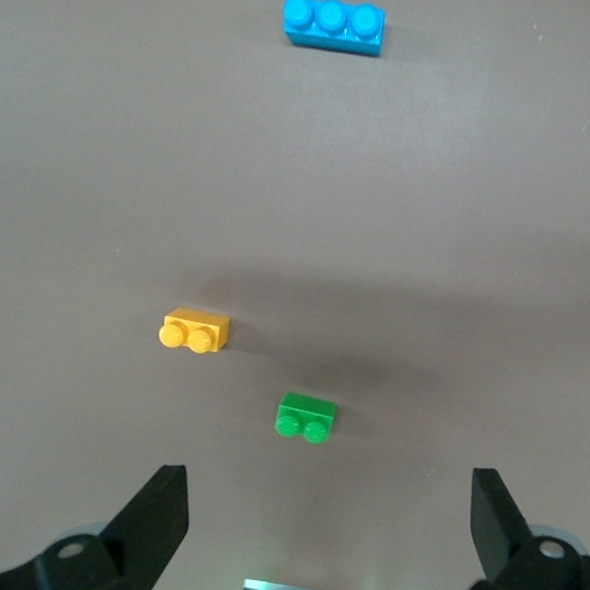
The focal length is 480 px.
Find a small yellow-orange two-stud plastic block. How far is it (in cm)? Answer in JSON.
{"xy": [202, 331], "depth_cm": 52.2}
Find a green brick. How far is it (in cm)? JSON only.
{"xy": [306, 416], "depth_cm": 54.8}
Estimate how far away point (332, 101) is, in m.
0.51
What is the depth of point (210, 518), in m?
0.63
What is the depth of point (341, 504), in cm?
62.1
